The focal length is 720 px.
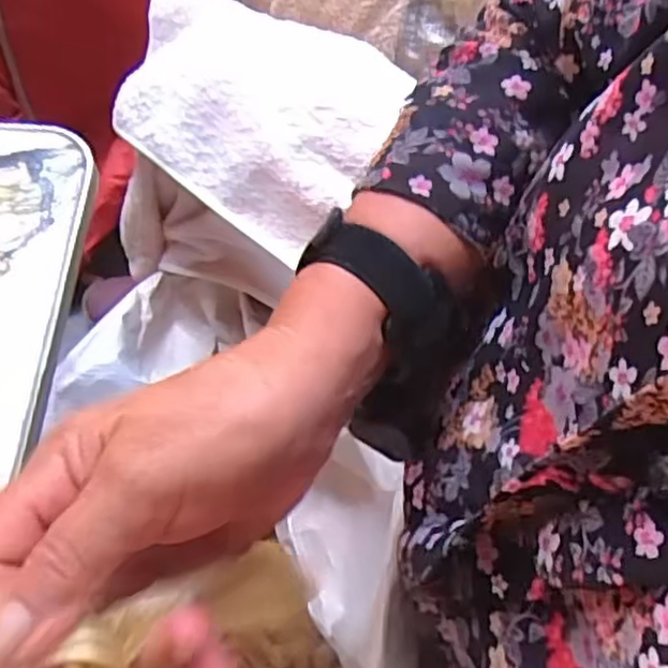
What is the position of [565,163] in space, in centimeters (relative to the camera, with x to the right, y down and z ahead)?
(8.2, -6.0, 24.3)

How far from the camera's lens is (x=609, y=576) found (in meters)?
0.20

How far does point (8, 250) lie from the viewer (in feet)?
1.20

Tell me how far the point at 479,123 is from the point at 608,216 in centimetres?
8.6

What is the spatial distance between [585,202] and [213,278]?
1.087ft

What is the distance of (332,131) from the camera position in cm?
40.7

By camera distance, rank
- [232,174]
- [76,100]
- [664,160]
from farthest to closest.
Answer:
[76,100], [232,174], [664,160]

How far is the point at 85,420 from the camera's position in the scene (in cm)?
24.1

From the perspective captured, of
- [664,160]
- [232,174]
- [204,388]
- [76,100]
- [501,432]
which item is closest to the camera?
[664,160]

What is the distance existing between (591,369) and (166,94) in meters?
0.30

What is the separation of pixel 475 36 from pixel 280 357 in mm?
173

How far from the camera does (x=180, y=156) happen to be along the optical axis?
423mm

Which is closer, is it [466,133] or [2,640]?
[2,640]

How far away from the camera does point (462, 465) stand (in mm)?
292

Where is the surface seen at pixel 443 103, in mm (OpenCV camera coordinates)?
(47, -99, 296)

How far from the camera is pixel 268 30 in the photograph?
1.392 feet

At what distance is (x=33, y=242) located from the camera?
36.8 centimetres

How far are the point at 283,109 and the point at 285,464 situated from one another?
0.24m

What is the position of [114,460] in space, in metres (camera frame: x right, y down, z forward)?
(-0.063, 0.035, 0.221)

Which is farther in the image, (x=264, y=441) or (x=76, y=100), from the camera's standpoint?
(x=76, y=100)

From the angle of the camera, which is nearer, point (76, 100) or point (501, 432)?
point (501, 432)

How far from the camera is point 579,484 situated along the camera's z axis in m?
0.22

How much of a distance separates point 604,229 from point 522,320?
5.6 cm
